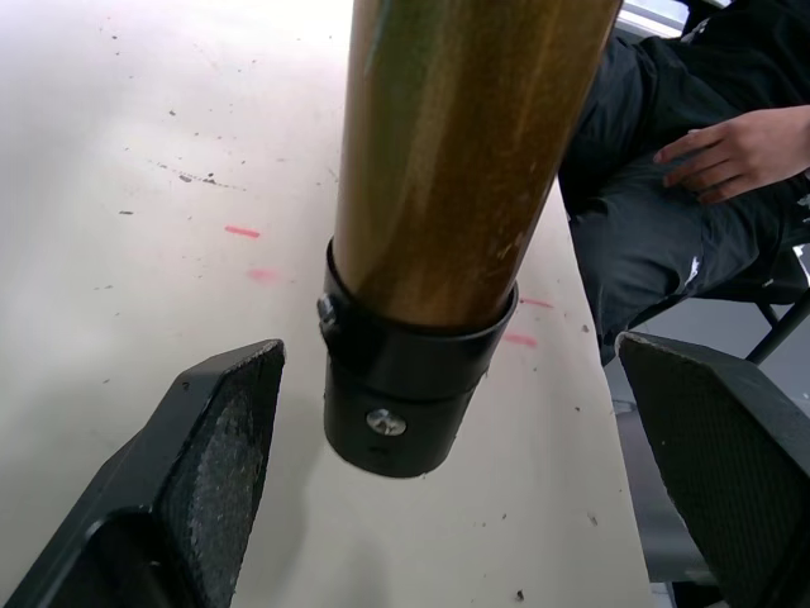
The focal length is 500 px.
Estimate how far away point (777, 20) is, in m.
0.797
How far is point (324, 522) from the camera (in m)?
0.115
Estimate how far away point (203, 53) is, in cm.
21.9
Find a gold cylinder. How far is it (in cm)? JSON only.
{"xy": [465, 95], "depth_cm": 5.4}
